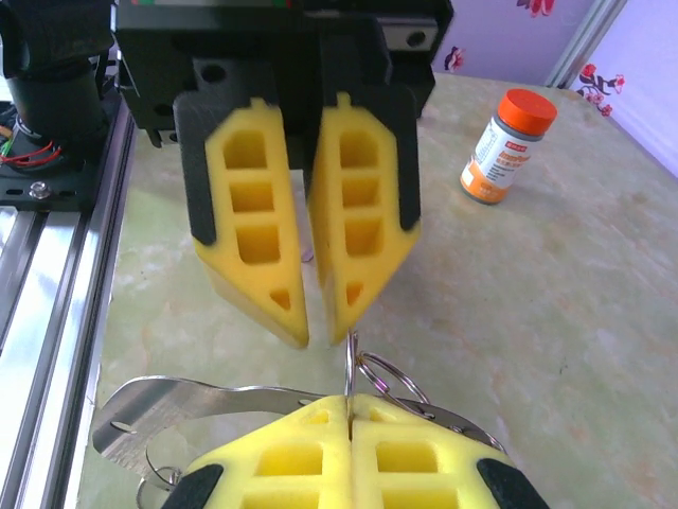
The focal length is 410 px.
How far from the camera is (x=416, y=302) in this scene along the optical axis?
0.338m

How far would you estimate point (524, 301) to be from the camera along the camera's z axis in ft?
1.201

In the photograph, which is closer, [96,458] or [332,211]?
[332,211]

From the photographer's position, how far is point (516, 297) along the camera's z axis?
367 millimetres

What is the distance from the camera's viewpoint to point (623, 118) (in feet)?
2.268

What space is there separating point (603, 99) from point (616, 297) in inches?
19.65

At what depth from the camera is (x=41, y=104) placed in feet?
1.053

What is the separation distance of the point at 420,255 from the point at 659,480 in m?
0.234

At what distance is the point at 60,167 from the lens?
339 millimetres

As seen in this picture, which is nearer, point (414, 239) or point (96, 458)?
point (414, 239)

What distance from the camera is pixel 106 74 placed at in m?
0.426

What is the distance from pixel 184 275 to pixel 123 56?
21.8 cm

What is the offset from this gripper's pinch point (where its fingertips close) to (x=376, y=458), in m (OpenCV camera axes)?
(0.004, -0.003, -0.025)

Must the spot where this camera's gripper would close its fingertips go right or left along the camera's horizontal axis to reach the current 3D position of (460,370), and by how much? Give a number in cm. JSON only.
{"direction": "right", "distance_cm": 8.6}

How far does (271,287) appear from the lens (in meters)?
0.104

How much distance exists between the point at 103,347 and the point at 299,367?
125mm

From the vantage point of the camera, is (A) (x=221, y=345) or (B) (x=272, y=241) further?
(A) (x=221, y=345)

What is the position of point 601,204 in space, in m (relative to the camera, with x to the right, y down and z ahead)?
(0.319, -0.063, 0.503)

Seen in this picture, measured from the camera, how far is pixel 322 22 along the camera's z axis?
0.370ft

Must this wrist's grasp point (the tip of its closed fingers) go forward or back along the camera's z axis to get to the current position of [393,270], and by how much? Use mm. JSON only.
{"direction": "forward", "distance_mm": 19}

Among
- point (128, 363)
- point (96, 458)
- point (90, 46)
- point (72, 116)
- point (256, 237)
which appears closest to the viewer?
point (256, 237)

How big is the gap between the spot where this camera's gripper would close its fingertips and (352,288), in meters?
0.033

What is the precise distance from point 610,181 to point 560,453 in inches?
16.25

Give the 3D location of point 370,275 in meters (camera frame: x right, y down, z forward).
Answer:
(0.008, 0.005, 0.110)

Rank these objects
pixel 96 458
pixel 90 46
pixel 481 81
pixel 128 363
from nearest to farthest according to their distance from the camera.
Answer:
pixel 96 458 < pixel 128 363 < pixel 90 46 < pixel 481 81

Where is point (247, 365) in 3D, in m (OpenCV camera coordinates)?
(-0.062, 0.073, 0.272)

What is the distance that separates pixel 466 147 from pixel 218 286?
0.476 meters
